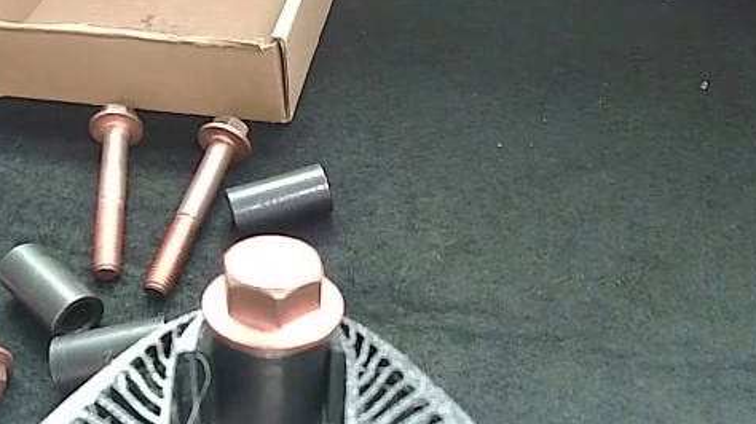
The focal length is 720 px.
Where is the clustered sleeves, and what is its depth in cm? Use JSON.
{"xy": [53, 290], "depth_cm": 23.7}
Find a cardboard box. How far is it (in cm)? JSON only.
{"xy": [109, 61], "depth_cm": 28.8}
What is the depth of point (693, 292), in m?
0.233
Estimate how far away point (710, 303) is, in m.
0.230
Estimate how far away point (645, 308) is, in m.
0.231
